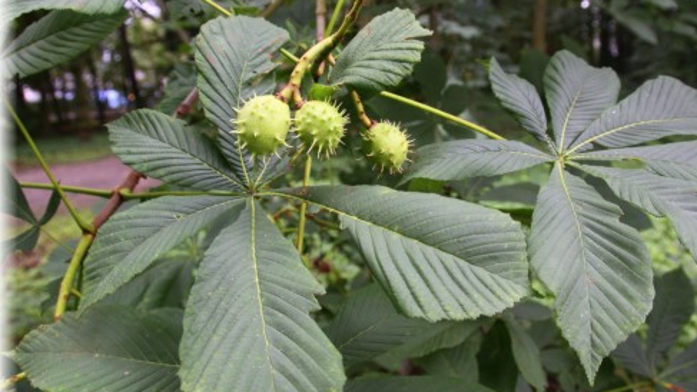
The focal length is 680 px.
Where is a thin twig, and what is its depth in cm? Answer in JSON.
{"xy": [47, 170], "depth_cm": 52.0}
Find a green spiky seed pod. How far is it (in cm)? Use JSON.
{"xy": [262, 125], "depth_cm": 39.9}
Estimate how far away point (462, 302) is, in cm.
36.8
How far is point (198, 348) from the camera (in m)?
0.36
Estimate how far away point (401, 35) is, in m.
0.43
